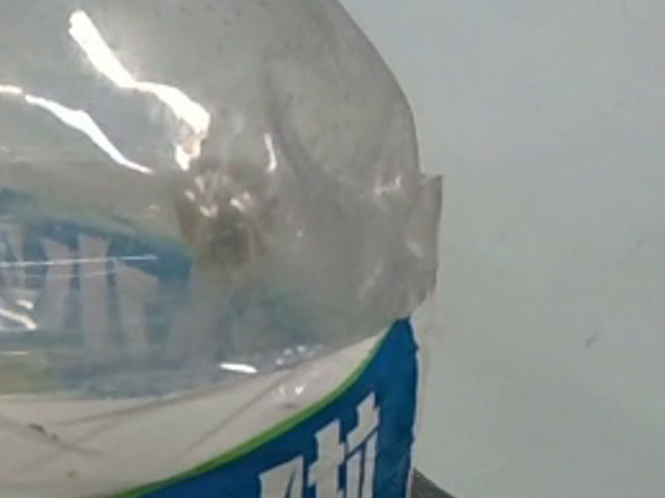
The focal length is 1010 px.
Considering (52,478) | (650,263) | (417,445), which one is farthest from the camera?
(650,263)

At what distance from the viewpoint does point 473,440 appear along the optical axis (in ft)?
1.578

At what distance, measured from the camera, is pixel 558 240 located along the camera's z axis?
0.552 metres

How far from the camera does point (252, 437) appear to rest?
8.1 centimetres

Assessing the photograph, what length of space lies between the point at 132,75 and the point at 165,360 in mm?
25

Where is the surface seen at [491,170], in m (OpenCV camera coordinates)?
(0.086, -0.043, 0.584)

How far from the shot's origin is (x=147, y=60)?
87 millimetres

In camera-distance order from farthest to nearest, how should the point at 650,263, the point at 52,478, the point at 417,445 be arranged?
1. the point at 650,263
2. the point at 417,445
3. the point at 52,478

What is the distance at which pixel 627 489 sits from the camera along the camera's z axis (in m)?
0.463

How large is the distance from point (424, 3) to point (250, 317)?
620mm

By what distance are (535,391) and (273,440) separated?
429 mm

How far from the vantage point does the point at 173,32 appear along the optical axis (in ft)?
0.292

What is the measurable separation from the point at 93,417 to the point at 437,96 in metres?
0.564

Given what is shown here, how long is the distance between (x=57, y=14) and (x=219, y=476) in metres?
0.042

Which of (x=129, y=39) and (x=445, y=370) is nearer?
(x=129, y=39)

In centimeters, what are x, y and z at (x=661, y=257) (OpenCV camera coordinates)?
(16.2, 0.6, 54.0)

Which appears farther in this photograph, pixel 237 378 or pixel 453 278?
pixel 453 278

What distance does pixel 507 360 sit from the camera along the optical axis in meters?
0.507

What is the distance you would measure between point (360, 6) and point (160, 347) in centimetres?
62.7

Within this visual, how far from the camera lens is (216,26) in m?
0.091

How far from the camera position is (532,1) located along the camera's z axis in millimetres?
672

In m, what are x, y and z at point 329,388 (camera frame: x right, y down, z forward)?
(0.000, 0.012, 0.085)
